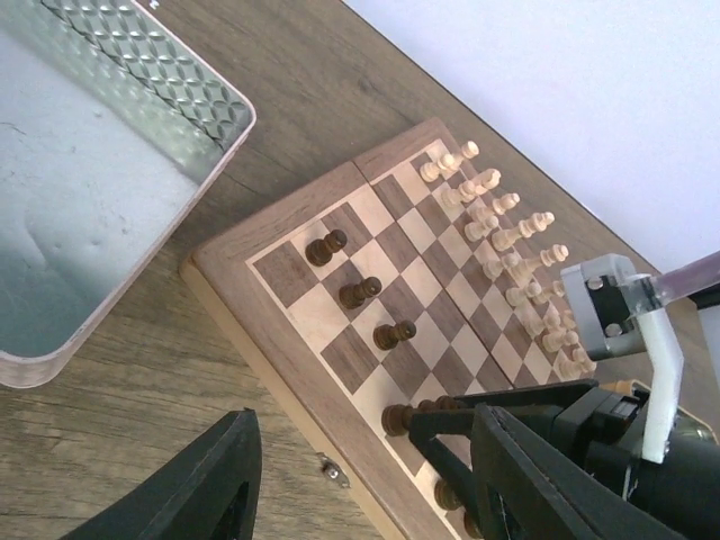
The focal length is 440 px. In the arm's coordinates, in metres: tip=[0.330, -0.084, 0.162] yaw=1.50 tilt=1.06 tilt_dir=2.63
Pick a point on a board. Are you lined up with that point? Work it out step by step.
Board: pixel (311, 349)
Spot straight below the gripper: (172, 468)
Offset right in the image ≈ 0.056 m
Offset up in the image ≈ 0.061 m
Image right, in the arm's axes = (cos(yaw), sin(yaw)) = (cos(1.50), sin(1.50)) = (0.071, 0.997)
Image up, in the arm's axes = (-sin(yaw), cos(yaw)) = (-0.997, 0.071)
Move = offset right · image right + offset up · image up = 0.056 · (0.071, 0.997) + 0.061 · (-0.997, 0.071) = (-0.057, 0.060) m
Goal = tip + move = (0.330, -0.084) + (-0.057, 0.060) = (0.273, -0.024) m
Length of the move = √((-0.057)² + 0.060²) = 0.083 m
Lined up (within 0.02 m)? 0.083 ≥ 0.02, so no
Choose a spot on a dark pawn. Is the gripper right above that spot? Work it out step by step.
Dark pawn: pixel (318, 252)
Spot straight below the gripper: (172, 468)
Offset right in the image ≈ 0.052 m
Offset up in the image ≈ 0.115 m
Image right, in the arm's axes = (cos(yaw), sin(yaw)) = (cos(1.50), sin(1.50)) = (0.071, 0.997)
Image up, in the arm's axes = (-sin(yaw), cos(yaw)) = (-0.997, 0.071)
Move = offset right · image right + offset up · image up = 0.052 · (0.071, 0.997) + 0.115 · (-0.997, 0.071) = (-0.111, 0.060) m
Goal = tip + move = (0.330, -0.084) + (-0.111, 0.060) = (0.219, -0.024) m
Length of the move = √((-0.111)² + 0.060²) = 0.126 m
Lined up (within 0.02 m)? 0.126 ≥ 0.02, so no
